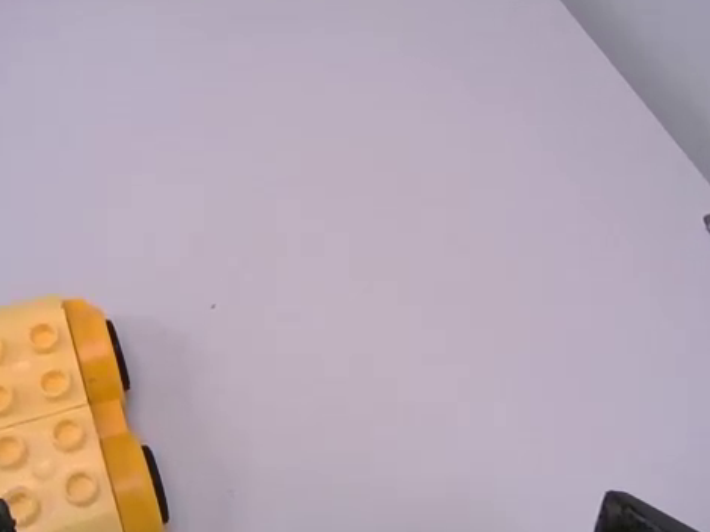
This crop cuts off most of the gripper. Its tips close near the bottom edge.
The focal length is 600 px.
Only counting the approach direction, the yellow car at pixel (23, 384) is forward of the fingertip plane by 7.7 cm.
To center on the yellow car, the arm must translate left.
